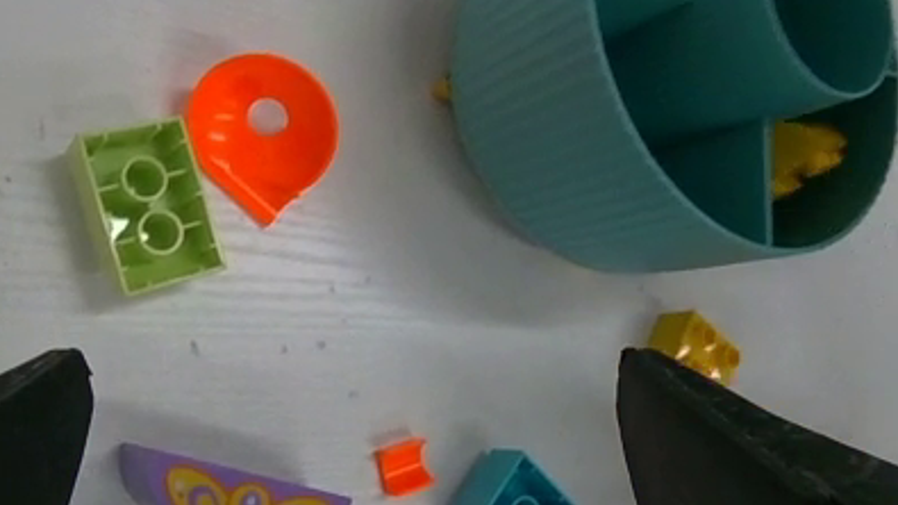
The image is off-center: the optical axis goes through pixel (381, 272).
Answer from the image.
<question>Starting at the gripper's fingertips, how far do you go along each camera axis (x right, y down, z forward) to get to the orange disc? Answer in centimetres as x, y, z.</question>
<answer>(-3.3, -6.6, 13.8)</answer>
